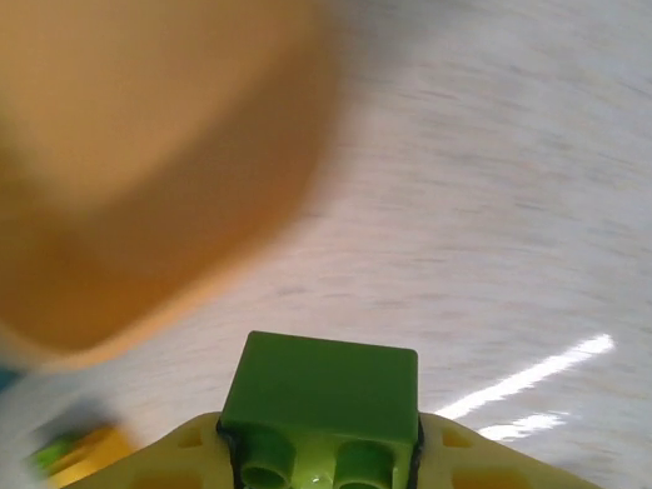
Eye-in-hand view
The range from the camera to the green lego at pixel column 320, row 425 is 80 millimeters.
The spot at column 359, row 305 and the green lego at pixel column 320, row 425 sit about 124 millimeters from each other.
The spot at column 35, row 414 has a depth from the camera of 277 millimeters.
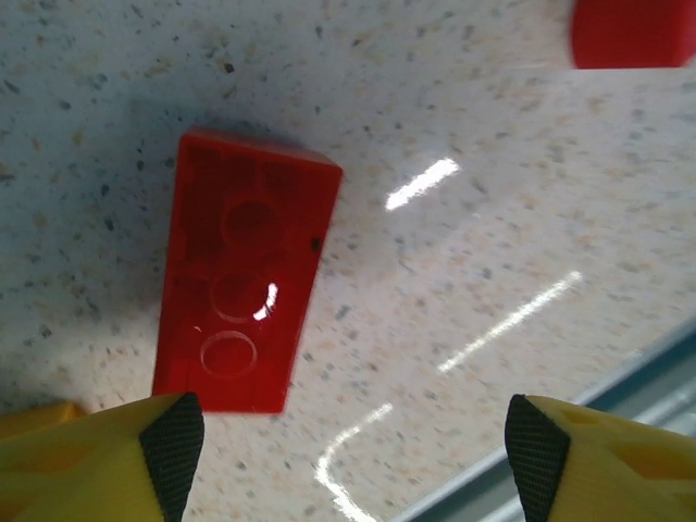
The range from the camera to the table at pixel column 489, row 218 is 128 millimeters.
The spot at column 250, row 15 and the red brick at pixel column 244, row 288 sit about 59 millimeters from each other.
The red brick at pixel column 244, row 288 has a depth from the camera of 92 millimeters.
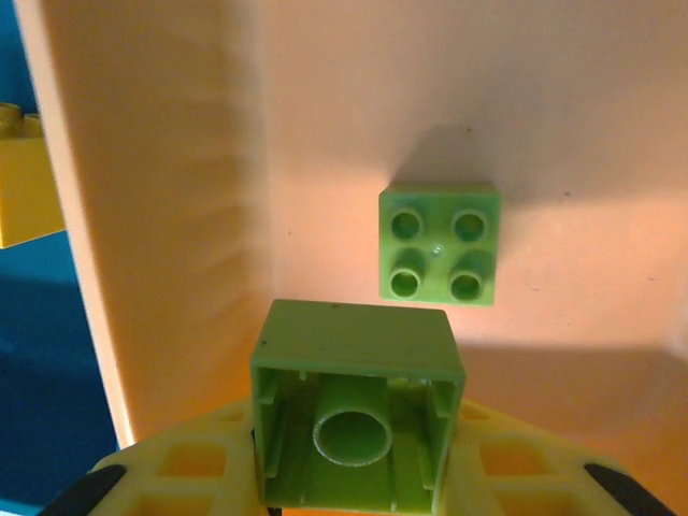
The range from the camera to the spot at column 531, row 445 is 67 millimeters.
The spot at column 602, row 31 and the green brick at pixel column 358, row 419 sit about 112 millimeters from each other.
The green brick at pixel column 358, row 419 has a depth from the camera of 80 millimeters.
